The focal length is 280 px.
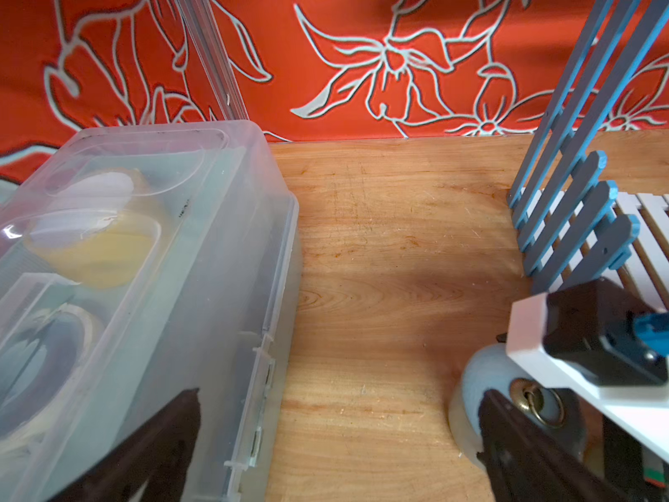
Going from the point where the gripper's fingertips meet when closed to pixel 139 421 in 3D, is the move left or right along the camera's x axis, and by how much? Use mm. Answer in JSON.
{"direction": "left", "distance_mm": 101}

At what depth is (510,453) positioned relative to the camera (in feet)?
0.247

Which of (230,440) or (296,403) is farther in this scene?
(296,403)

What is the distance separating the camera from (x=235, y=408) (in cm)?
21.1

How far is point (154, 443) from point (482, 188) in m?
0.499

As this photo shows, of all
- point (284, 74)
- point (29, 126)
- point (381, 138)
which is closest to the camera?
point (29, 126)

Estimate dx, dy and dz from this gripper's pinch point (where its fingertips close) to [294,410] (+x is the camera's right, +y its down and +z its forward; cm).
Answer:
(-4.3, 11.2, 21.0)

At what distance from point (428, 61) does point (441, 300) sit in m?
0.379

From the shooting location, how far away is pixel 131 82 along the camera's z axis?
0.363m

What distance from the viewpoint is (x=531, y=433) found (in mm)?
72

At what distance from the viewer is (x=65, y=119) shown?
30.8 centimetres

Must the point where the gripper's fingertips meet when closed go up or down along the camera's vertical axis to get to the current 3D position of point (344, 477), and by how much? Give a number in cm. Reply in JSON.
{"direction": "down", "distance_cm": 15.2}

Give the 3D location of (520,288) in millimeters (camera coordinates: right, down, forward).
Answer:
(234, 44, 355)

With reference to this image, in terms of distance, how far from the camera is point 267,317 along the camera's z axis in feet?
0.805

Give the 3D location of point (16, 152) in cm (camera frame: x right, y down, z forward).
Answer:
(-31.7, -9.1, 27.8)

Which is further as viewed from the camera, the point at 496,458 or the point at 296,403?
the point at 296,403

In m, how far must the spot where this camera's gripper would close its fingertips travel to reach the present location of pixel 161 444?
0.051

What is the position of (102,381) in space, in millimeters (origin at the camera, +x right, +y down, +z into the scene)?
(-118, 62, 145)

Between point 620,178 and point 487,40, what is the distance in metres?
0.292

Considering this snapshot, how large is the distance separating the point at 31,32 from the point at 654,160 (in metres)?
0.839

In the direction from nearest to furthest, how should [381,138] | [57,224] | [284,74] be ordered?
[57,224]
[284,74]
[381,138]

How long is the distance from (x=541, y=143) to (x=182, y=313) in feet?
1.386

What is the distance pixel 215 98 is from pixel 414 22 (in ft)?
1.165

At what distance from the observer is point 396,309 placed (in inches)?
14.09

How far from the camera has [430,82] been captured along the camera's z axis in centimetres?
49.5

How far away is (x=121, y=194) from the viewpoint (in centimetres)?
20.5
